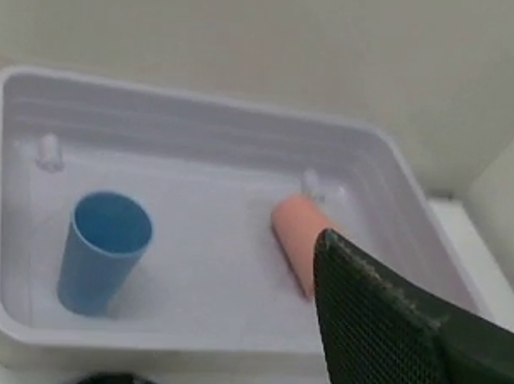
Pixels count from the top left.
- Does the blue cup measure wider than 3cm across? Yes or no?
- yes
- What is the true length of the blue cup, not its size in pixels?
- approx. 14.1cm
